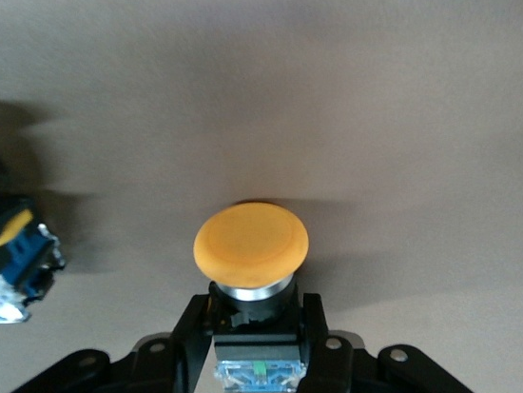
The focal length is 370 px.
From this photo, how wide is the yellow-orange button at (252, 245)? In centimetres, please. 3.8 cm.
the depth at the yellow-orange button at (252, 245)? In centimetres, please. 12.3 cm.
